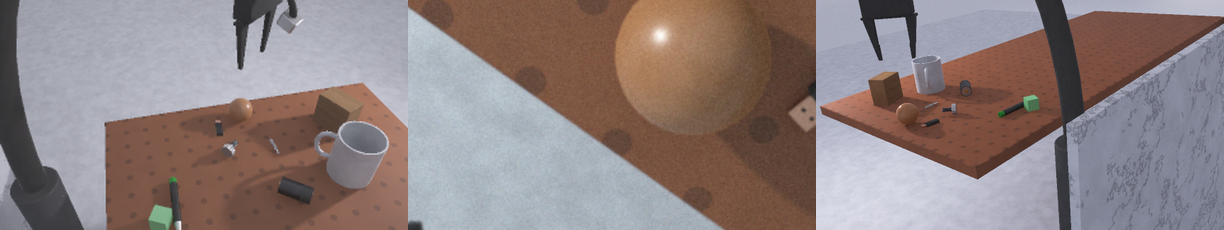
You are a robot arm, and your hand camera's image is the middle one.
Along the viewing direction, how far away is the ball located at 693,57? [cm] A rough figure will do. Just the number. 22
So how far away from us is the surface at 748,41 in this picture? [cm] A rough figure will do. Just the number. 23
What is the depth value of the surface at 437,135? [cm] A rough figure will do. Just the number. 111
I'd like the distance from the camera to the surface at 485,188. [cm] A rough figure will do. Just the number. 114
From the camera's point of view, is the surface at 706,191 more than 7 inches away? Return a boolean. true
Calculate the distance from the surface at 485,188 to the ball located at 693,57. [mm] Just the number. 950
